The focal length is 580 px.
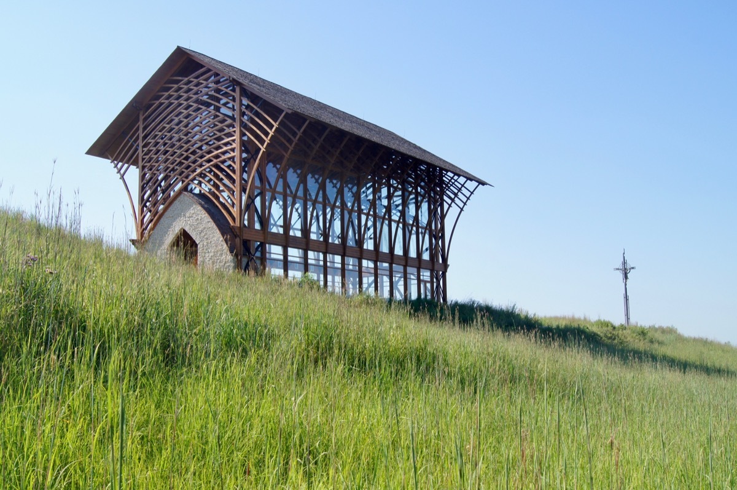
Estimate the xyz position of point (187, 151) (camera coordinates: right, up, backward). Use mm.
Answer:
(-5379, 2767, -17281)

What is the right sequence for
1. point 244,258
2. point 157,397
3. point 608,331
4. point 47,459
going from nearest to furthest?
point 47,459 → point 157,397 → point 244,258 → point 608,331

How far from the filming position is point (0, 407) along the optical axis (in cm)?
356

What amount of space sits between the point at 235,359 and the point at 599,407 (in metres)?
4.20

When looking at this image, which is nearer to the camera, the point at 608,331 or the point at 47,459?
the point at 47,459

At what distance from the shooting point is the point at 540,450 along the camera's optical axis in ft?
11.4

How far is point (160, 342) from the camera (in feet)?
17.0

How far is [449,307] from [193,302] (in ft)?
42.9

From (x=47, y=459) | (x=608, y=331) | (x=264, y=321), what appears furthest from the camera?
(x=608, y=331)

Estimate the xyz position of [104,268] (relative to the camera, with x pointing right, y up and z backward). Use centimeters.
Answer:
(-301, -27, -664)

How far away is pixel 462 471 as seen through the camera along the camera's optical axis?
216 centimetres

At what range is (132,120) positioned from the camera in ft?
62.4

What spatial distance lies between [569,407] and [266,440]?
11.1ft

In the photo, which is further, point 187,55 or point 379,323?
point 187,55

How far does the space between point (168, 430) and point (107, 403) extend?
29.1 inches

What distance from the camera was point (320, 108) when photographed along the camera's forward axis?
1989cm

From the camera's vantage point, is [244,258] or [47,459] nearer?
[47,459]

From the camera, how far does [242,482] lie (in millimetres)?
3197

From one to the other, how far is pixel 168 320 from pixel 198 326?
399mm

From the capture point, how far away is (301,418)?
408 cm

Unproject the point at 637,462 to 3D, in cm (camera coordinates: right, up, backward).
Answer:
(192, -155, -416)

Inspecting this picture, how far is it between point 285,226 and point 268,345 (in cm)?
1096

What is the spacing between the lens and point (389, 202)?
20406 millimetres
